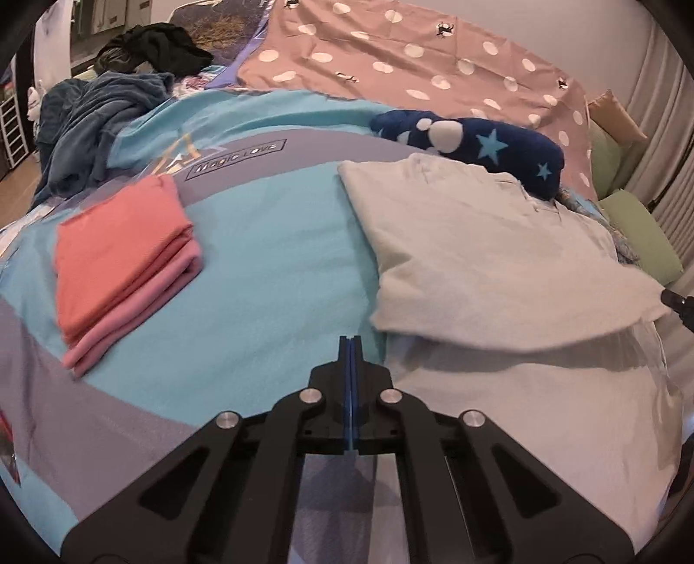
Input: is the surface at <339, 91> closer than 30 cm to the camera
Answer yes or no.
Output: no
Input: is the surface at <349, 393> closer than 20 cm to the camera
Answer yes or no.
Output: yes
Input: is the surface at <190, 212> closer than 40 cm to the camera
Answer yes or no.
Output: yes
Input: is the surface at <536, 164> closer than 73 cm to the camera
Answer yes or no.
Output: yes
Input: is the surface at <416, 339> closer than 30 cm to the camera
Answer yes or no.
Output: yes
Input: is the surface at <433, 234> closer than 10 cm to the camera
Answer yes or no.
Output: no
